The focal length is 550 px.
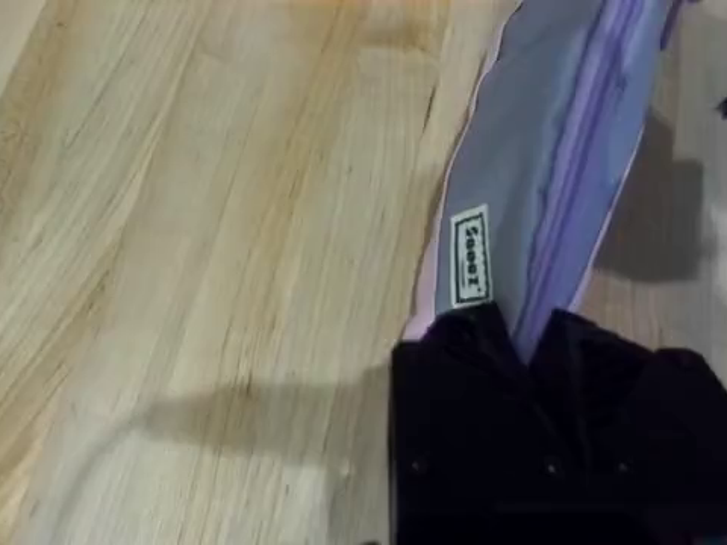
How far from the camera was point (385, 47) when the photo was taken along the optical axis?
316 millimetres

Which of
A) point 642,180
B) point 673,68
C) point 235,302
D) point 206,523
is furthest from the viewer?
point 673,68

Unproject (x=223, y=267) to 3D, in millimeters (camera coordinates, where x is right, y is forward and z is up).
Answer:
(-69, 276, 3)

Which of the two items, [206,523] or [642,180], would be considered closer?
[206,523]

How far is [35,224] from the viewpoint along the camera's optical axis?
0.283 meters

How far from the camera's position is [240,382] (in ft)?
0.850

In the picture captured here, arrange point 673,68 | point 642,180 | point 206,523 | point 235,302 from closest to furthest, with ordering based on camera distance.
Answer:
point 206,523 < point 235,302 < point 642,180 < point 673,68

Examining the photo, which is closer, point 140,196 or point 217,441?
point 217,441

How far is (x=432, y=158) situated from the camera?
29.4 centimetres

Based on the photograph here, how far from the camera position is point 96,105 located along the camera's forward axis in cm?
30.4

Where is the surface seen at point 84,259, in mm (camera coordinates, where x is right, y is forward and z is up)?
(-138, 277, 6)

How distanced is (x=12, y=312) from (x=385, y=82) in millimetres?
223

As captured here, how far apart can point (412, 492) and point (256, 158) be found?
23.0cm

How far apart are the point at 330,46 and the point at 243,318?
0.536 feet

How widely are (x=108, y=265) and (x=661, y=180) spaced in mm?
289

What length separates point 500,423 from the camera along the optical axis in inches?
4.50

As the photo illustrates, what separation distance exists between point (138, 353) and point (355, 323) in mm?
103

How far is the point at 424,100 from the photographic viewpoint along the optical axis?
0.305 m

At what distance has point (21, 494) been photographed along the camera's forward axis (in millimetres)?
244

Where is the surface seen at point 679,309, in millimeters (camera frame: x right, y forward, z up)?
(157, 270, -18)

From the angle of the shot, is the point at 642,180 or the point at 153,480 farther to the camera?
the point at 642,180

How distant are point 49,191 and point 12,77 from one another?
2.95 inches

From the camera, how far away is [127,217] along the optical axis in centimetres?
28.4
